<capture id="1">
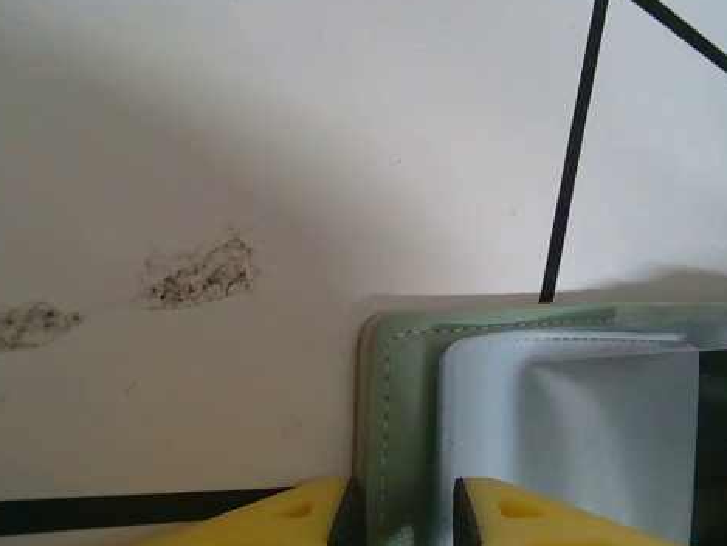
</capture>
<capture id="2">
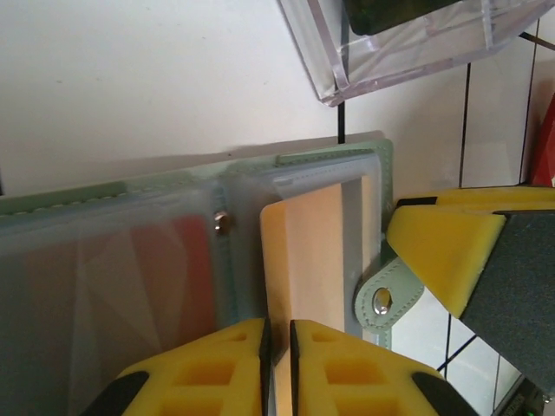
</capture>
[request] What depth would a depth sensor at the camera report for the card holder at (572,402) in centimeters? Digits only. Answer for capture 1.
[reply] 11.1
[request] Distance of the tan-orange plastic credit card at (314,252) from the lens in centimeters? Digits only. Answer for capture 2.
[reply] 10.6
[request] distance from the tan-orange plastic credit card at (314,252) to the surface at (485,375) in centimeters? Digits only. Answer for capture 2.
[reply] 25.5
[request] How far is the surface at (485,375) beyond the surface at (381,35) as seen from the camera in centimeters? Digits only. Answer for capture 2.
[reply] 14.6
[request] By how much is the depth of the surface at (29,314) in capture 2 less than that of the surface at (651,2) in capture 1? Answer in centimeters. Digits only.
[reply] 6.1
